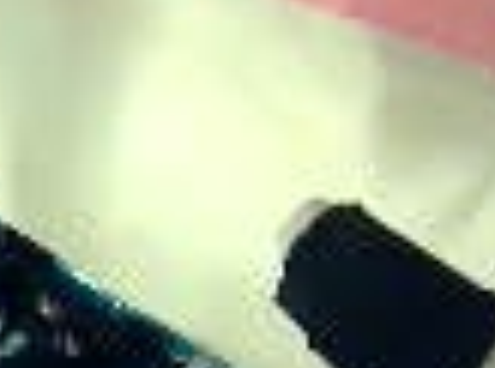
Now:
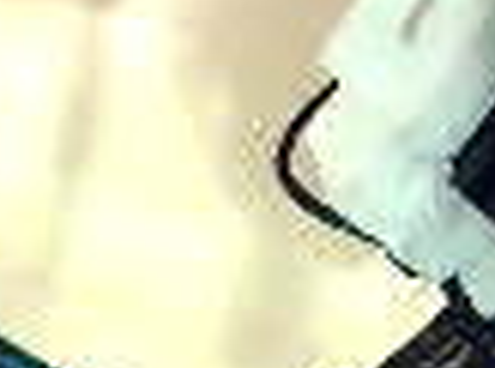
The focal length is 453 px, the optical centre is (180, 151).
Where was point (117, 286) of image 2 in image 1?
[153, 211]
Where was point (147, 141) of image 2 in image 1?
[178, 89]
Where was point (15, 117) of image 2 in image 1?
[61, 58]
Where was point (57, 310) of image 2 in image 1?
[102, 226]
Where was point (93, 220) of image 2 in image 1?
[132, 153]
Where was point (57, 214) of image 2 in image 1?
[100, 145]
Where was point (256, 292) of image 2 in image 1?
[273, 230]
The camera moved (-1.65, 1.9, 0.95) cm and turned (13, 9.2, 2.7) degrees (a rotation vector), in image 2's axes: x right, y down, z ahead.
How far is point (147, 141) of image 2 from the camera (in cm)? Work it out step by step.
Same point in image 1: (178, 89)
Lens distortion: small
Without the rotation = (178, 89) rotated by (-13, -9.2, -2.7) degrees = (104, 194)
Shift in y = 194 - 141 = 53 px
Pixels from centre = 194 - 151 = 43 px
Depth = (focal length · move down - pixels from centre · move ahead) / shift = (453 · 1.9 - 43 · 0.95) / 53 = (860.7 - 40.85) / 53 = 819.85 / 53 = 15.5 cm
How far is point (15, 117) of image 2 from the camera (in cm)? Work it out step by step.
Same point in image 1: (61, 58)
Lens distortion: too large to triangulate
Depth by eye ≈ 17.0 cm
